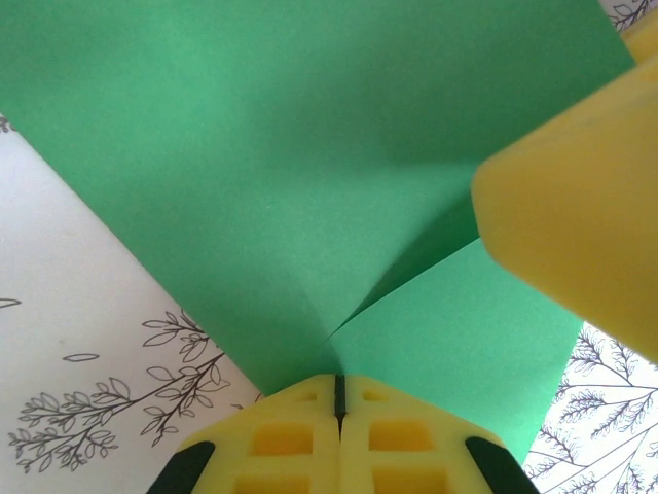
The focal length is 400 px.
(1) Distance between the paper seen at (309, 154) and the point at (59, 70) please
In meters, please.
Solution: Roughly 0.045 m
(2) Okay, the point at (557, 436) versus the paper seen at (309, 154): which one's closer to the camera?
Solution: The paper seen at (309, 154)
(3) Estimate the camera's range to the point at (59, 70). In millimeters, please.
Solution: Roughly 67 mm
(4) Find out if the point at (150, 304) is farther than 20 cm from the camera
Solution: No
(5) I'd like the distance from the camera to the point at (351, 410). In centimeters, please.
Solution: Roughly 7.2 cm
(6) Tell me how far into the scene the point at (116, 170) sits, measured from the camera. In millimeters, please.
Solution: Roughly 72 mm
